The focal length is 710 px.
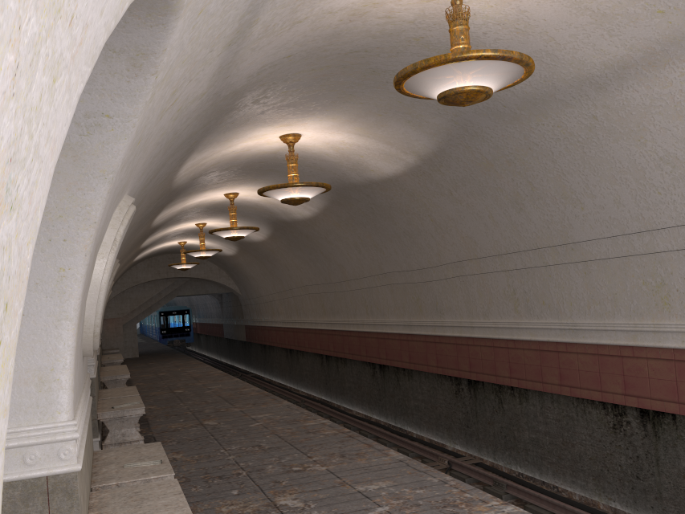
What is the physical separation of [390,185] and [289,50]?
535 centimetres

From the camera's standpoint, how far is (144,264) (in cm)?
2763

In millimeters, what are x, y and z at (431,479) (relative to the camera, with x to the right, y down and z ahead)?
(827, 2067, 6541)

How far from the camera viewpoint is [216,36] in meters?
3.97

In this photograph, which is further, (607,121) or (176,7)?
(607,121)

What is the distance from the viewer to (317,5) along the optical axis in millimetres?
5015

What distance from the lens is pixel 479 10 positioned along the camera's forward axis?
19.0ft

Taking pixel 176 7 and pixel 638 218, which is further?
pixel 638 218

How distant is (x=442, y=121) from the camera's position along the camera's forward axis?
8348 mm

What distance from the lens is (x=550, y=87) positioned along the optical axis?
6.74m

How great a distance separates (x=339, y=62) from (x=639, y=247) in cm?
362

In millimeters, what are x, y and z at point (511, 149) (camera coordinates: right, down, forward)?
(1936, -1224, 8113)

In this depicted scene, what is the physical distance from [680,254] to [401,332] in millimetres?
7350

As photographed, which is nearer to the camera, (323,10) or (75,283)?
(75,283)

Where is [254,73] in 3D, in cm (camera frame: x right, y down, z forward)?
(-74, -155, 607)

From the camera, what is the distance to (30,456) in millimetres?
3607

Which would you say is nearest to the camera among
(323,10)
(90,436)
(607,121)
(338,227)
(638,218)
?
(323,10)

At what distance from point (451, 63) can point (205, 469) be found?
524 centimetres

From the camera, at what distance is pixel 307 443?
8709 millimetres

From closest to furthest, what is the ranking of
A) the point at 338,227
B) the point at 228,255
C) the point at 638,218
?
the point at 638,218 → the point at 338,227 → the point at 228,255

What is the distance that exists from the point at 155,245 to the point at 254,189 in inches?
354

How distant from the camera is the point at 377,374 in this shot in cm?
1548

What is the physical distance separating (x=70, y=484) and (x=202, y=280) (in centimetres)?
2743
